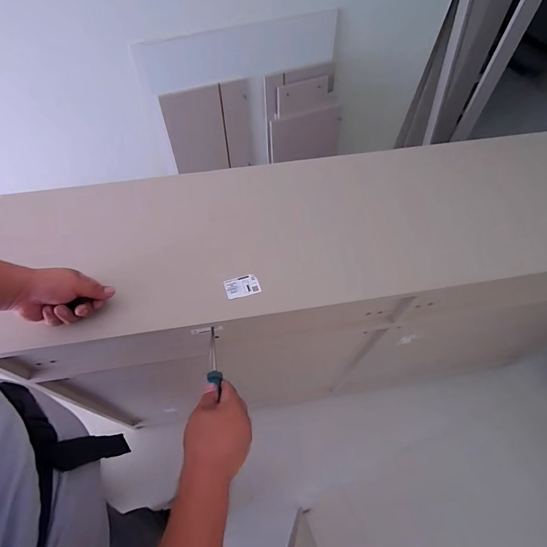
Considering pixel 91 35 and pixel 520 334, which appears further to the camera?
pixel 520 334

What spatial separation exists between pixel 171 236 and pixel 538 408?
6.295 feet

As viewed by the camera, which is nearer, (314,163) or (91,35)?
(314,163)

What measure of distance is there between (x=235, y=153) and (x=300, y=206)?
1027 mm

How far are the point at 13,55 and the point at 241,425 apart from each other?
1.328 metres

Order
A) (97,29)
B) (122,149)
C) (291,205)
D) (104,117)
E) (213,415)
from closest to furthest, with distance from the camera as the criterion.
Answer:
(213,415) → (291,205) → (97,29) → (104,117) → (122,149)

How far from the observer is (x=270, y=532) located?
1239 millimetres

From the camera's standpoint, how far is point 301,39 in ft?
5.183

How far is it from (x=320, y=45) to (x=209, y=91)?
70.7 cm

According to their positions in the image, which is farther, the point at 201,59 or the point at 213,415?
the point at 201,59

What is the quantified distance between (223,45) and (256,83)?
30.3 centimetres

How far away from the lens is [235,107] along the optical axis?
4.693 ft

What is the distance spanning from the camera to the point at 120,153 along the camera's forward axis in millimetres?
1486

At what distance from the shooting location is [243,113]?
4.826 feet

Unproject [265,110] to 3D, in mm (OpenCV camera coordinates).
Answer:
(-43, -759, 1489)

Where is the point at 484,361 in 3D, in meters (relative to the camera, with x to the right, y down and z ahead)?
(0.842, 0.349, 1.385)

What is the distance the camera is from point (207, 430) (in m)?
0.431

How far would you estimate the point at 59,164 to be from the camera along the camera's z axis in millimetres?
1417

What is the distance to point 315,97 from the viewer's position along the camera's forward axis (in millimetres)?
1533

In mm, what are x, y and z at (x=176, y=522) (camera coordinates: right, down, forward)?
(-109, 277, 364)

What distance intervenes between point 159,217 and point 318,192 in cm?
36.7

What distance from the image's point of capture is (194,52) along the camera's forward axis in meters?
1.409

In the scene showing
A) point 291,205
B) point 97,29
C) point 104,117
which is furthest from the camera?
point 104,117
